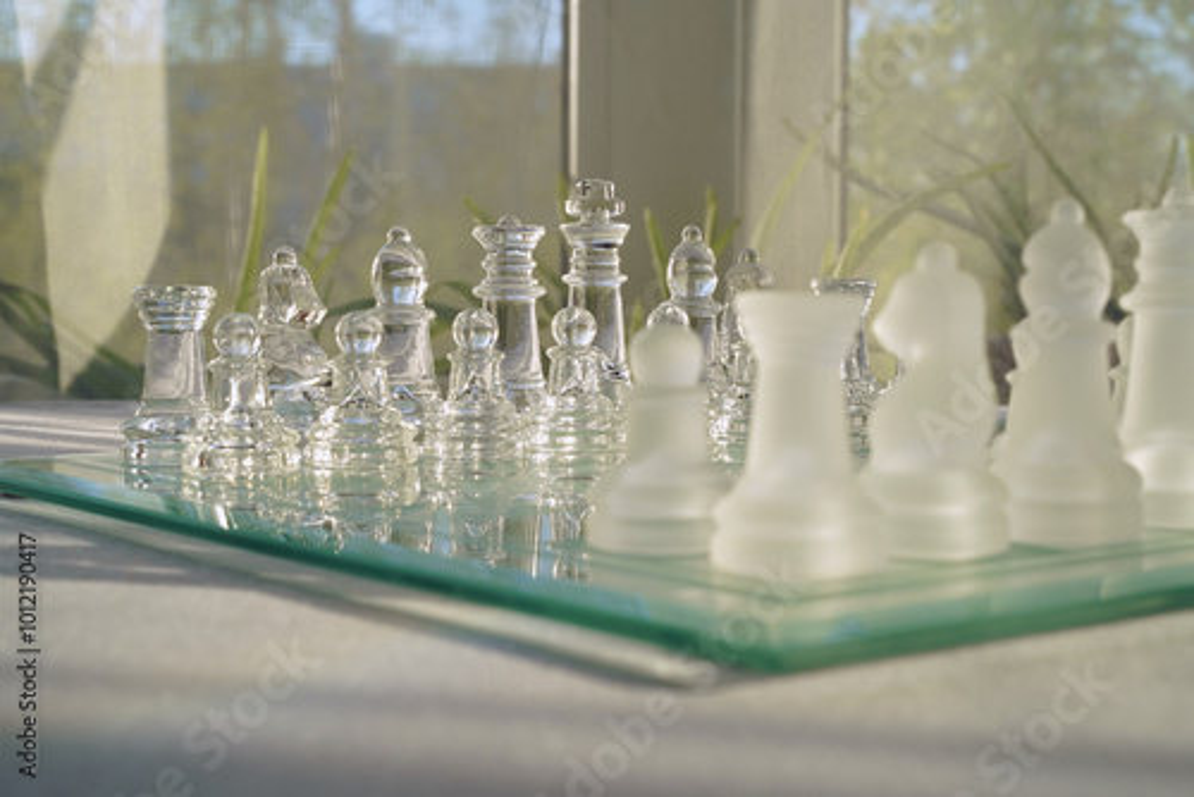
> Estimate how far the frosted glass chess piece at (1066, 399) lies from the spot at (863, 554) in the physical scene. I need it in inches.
1.9
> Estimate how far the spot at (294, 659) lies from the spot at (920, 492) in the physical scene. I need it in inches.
3.4
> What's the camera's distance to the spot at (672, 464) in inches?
12.7
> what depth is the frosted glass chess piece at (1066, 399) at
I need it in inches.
13.1
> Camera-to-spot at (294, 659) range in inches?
11.3
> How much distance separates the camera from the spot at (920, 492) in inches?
12.3
